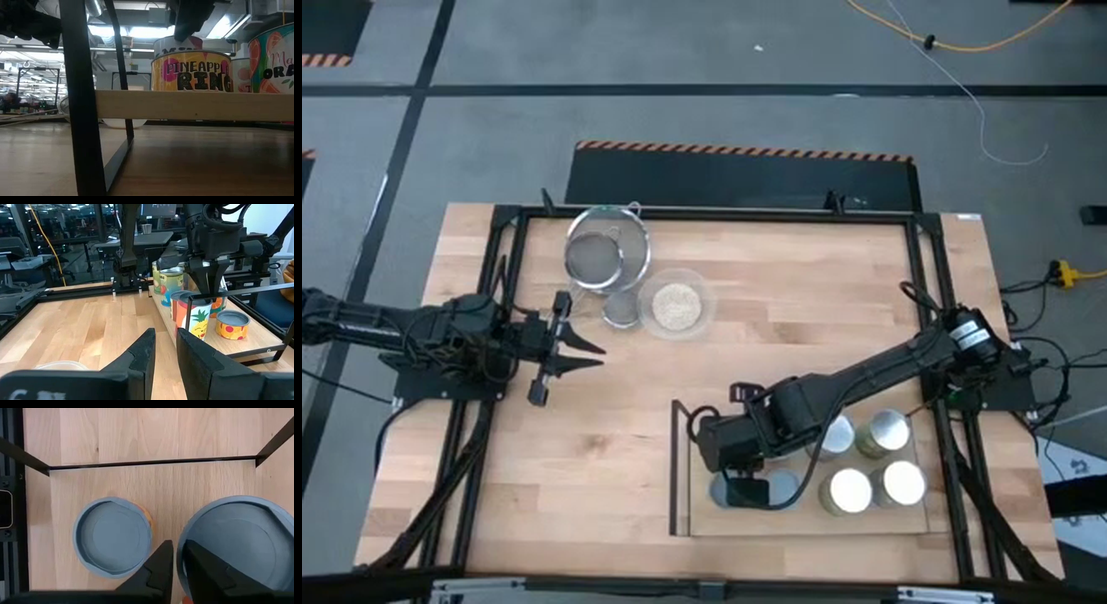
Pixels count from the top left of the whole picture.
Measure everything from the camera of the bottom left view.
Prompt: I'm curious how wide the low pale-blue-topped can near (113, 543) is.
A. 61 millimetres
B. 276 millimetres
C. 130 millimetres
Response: A

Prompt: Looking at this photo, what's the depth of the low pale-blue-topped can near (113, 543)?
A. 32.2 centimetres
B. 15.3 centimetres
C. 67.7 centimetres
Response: B

